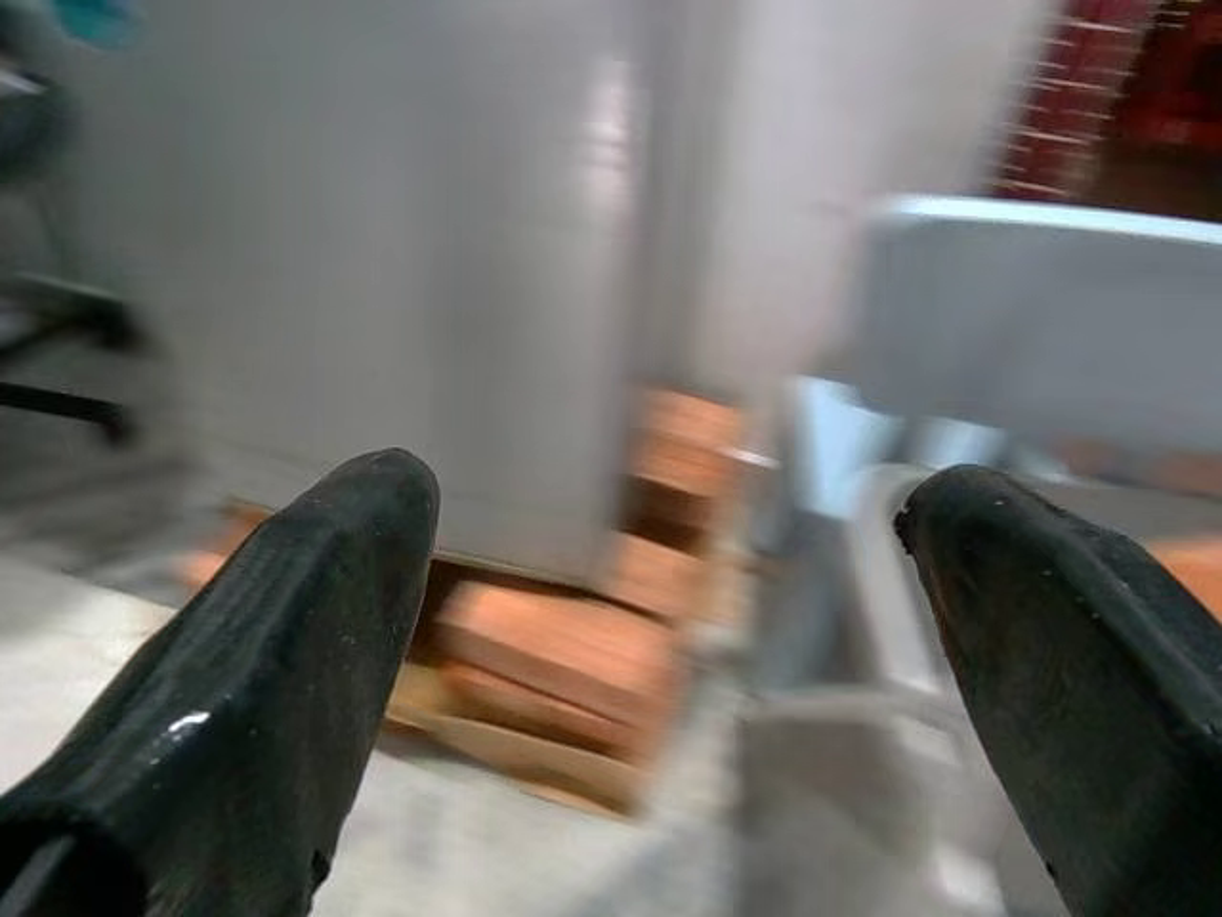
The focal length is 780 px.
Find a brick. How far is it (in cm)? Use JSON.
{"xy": [600, 658], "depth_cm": 77.7}
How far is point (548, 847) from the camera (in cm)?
81.2
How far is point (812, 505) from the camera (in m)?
0.628
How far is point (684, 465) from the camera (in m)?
0.988
